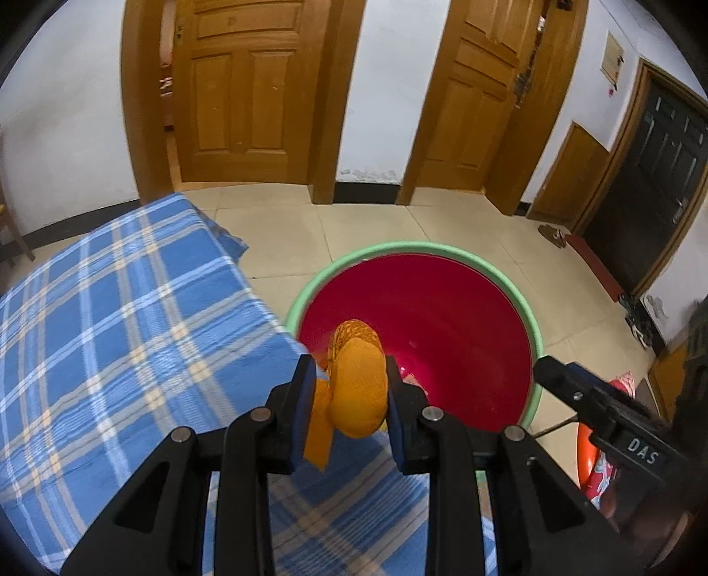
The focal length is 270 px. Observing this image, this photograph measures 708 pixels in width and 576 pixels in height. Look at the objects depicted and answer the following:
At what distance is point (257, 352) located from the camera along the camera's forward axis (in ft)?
0.552

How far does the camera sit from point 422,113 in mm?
1036

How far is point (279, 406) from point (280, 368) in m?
0.088

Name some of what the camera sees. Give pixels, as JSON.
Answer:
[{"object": "checked tablecloth", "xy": [111, 319]}]

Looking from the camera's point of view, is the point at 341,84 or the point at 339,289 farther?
the point at 341,84

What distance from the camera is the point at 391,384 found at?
3.73 inches

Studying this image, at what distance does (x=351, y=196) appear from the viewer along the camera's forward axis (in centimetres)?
132.5

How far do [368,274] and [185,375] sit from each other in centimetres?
20.9

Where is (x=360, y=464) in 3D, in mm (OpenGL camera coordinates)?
(6, -96, -132)

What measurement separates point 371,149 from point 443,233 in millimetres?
560

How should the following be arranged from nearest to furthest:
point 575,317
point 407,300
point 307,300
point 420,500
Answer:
point 420,500, point 307,300, point 407,300, point 575,317

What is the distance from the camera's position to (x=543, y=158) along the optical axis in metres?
1.335

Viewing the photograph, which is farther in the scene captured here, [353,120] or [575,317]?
[575,317]

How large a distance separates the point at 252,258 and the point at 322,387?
3.280ft

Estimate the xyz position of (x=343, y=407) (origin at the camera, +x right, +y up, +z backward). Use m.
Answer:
(-0.003, -0.041, -0.091)

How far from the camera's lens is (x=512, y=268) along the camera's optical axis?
4.137 ft

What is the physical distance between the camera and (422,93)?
958 mm

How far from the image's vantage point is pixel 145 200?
3.243ft
